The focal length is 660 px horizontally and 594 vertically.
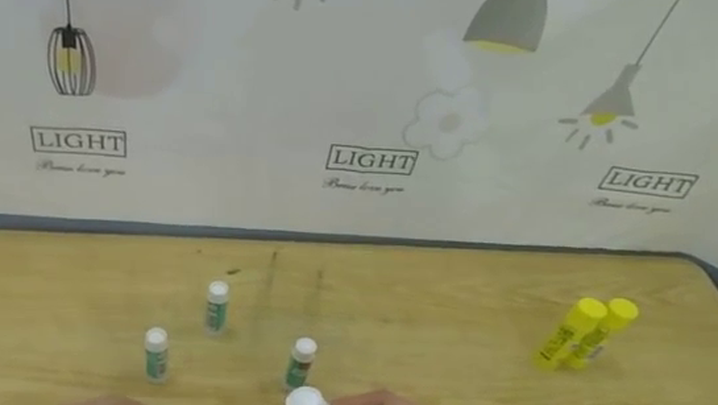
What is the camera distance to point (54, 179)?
0.637 m

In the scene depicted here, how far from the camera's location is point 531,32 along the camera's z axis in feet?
2.112

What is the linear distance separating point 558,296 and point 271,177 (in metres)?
0.346

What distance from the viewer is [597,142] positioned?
2.380ft

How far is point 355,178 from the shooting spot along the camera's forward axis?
0.710 metres

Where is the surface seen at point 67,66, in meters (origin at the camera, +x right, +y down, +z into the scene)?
(-0.256, -0.135, 0.564)

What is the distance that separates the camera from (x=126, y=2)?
54.4cm

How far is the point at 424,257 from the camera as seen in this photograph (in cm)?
77.9

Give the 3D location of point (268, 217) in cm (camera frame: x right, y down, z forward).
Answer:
(-10.0, 1.8, 72.6)

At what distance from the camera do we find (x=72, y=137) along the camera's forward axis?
0.613 metres

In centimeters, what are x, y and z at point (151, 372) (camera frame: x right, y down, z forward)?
(-18.0, 16.5, 54.6)

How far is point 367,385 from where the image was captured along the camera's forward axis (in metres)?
0.617

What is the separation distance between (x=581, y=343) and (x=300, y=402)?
0.347 m

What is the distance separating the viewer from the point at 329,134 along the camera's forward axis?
0.676 meters
